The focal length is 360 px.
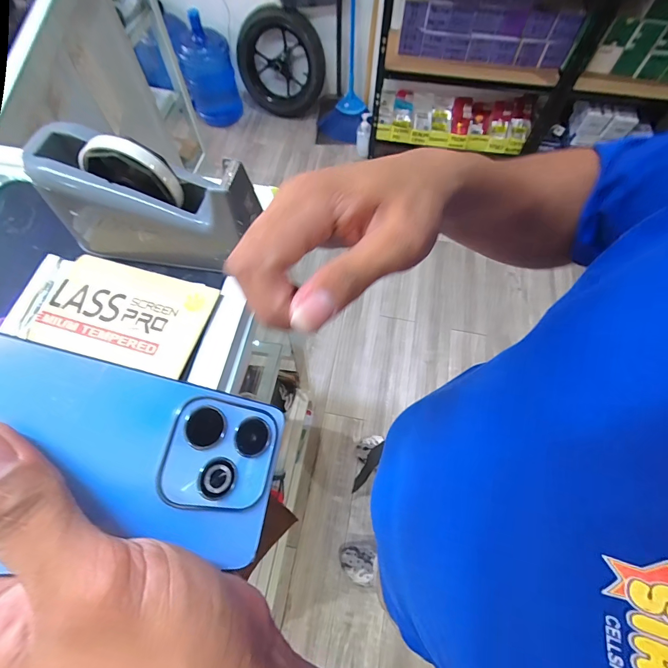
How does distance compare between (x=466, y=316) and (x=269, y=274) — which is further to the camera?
(x=466, y=316)

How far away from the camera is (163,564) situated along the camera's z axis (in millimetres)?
115

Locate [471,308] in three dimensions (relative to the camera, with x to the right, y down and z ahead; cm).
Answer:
(56.6, -10.4, 148.4)

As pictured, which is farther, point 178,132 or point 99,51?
point 178,132

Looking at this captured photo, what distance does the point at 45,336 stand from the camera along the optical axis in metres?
0.33

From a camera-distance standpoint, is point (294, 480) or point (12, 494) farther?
point (294, 480)

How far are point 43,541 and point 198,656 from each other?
0.187ft

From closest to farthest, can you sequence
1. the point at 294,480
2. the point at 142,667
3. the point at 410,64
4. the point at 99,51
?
1. the point at 142,667
2. the point at 99,51
3. the point at 294,480
4. the point at 410,64

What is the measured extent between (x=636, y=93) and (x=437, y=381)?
1.48m

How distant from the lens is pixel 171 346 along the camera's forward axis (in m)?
0.33

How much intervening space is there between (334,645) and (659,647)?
1273 millimetres

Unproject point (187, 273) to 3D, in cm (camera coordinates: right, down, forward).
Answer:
(-14.9, -6.2, 36.9)

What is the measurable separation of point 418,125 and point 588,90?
0.71 m

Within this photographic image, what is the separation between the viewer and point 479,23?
4.405 ft

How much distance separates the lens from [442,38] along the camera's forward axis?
54.18 inches

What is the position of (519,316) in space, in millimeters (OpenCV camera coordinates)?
(776, -72, 1512)

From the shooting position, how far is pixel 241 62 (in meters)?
1.63

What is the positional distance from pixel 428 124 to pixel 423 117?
0.07 metres

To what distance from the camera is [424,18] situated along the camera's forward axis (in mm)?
1305

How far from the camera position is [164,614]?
0.11m

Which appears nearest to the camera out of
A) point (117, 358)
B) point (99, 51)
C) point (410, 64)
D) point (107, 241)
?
point (117, 358)

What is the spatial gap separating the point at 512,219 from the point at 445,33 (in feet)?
4.96

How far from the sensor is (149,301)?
0.35 meters
